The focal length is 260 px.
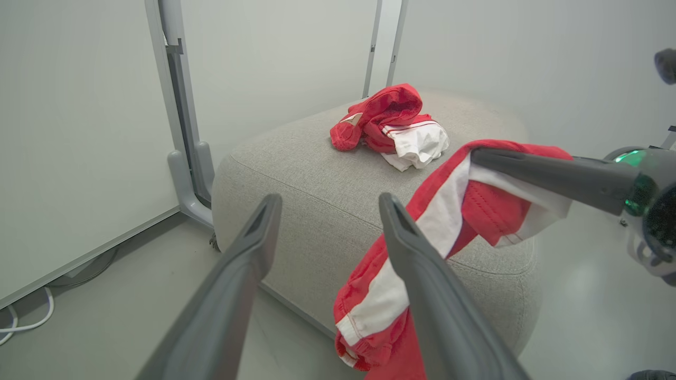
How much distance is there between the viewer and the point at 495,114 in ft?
2.81

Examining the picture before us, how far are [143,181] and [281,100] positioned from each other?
0.52 m

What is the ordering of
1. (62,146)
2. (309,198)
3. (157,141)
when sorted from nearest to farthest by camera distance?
1. (309,198)
2. (62,146)
3. (157,141)

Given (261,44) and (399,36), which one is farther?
(399,36)

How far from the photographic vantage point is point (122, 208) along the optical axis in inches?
23.28

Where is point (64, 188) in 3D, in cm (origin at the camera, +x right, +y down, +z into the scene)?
(-53.5, 1.6, 48.0)

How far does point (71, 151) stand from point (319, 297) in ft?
1.78

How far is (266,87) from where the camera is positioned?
2.817 feet

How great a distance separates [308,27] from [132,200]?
0.78 m

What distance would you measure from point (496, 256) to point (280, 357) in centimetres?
43.8

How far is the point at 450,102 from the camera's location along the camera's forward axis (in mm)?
842

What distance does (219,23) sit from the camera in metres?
0.64

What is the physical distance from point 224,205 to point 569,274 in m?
1.00

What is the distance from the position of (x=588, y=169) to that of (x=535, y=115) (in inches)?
48.74

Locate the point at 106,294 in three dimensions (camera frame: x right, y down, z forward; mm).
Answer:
(-523, 257, 558)

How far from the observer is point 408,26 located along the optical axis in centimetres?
125.4

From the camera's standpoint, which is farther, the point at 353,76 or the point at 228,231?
the point at 353,76

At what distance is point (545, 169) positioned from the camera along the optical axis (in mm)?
144

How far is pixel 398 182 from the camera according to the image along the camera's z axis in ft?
1.25

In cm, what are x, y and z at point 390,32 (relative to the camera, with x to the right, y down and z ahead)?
(26.6, -75.0, 129.1)

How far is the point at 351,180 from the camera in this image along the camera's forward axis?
38.6 cm

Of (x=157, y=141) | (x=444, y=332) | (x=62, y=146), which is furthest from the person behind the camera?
(x=157, y=141)
